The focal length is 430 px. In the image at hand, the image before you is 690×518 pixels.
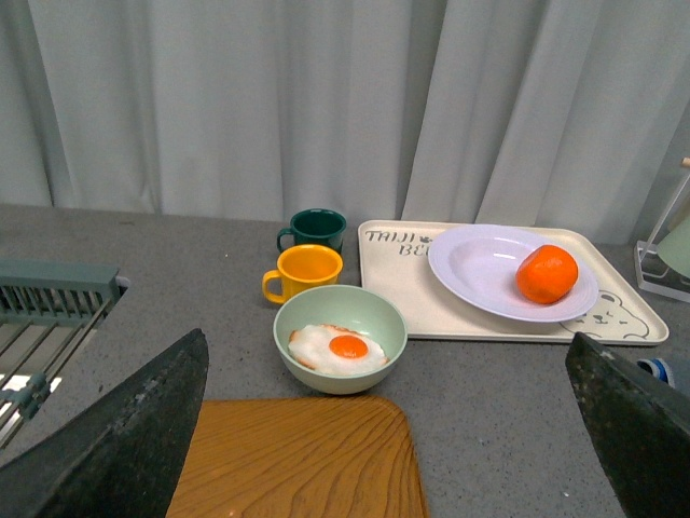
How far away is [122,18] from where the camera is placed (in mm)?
575

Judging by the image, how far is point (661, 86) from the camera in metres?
0.59

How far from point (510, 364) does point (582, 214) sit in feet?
1.19

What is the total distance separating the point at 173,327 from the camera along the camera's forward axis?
50.2cm

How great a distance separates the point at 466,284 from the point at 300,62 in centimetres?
38.7

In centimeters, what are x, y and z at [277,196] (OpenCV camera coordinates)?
(-10.9, -11.2, 70.4)

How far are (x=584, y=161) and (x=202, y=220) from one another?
24.42 inches

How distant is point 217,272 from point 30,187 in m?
0.39

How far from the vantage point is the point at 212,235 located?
68.3 cm

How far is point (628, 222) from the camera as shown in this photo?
71.4 centimetres

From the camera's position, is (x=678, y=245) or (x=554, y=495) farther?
(x=678, y=245)

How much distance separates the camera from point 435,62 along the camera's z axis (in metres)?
0.57

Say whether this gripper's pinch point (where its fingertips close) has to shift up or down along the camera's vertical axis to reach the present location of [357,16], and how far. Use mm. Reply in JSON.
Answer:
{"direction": "up", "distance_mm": 338}

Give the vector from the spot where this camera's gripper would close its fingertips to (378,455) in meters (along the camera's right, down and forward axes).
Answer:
(0.019, 0.143, 0.263)

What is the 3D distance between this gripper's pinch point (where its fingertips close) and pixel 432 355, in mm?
405

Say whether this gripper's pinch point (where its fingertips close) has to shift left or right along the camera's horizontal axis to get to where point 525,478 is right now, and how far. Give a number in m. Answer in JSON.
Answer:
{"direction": "right", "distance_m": 0.145}

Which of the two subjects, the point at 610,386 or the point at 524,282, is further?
the point at 524,282

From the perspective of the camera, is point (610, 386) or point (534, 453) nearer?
point (610, 386)

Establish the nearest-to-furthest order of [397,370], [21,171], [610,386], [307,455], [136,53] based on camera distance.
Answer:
[610,386] → [307,455] → [397,370] → [136,53] → [21,171]

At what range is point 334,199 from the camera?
70.6cm

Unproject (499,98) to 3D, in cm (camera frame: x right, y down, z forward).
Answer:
(22.4, -24.0, 61.8)

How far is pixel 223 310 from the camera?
53.3cm

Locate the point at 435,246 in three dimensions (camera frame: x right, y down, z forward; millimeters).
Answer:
(134, -28, 636)

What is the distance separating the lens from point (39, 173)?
0.70m

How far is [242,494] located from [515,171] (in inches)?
22.66

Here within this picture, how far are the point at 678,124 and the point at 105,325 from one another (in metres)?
0.83

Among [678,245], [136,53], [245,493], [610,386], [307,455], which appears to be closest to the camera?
[610,386]
